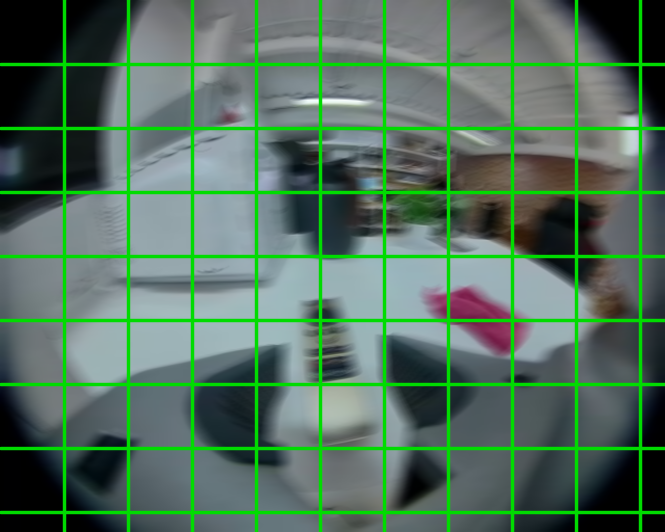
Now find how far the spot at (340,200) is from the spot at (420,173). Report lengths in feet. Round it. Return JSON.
{"value_ft": 12}
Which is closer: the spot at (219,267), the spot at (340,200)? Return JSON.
{"value": "spot at (219,267)"}
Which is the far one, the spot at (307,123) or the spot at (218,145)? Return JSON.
{"value": "spot at (307,123)"}
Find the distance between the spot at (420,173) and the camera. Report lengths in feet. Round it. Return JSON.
{"value_ft": 9}
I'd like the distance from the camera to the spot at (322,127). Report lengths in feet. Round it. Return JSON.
{"value_ft": 9}
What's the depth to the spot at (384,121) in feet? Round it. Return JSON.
{"value_ft": 9}
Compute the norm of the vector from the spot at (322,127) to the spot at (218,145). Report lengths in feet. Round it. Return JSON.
{"value_ft": 13}
